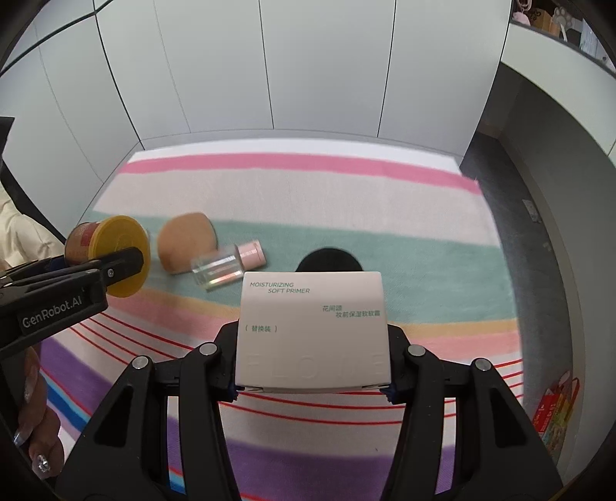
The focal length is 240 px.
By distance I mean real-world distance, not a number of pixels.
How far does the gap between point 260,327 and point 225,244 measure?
0.515 feet

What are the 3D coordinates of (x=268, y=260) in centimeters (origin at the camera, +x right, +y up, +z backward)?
(-3.6, -1.4, -20.7)

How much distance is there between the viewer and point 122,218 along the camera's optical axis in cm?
12.2

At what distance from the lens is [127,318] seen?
0.566 feet

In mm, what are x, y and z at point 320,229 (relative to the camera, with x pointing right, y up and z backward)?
(11, 14, -224)

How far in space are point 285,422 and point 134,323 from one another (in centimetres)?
16.2

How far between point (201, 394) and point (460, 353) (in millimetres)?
193

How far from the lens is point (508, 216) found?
808mm

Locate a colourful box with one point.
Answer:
(554, 404)

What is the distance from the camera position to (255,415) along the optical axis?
0.449 ft

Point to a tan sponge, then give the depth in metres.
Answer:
(186, 240), 0.204 metres

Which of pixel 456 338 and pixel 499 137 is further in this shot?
pixel 499 137

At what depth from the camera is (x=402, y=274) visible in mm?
197

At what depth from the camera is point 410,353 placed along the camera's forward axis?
2.86 inches

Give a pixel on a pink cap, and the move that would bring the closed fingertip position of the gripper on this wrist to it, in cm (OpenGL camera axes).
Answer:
[252,254], offset (-4.7, 2.8, -5.7)

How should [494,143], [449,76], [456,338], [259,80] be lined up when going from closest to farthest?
[456,338] < [449,76] < [259,80] < [494,143]

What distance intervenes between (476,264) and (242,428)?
0.26 m

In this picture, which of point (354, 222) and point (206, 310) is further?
point (354, 222)

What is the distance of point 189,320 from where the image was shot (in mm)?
176

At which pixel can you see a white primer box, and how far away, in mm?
(312, 328), 75 mm

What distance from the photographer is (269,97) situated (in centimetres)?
85.7
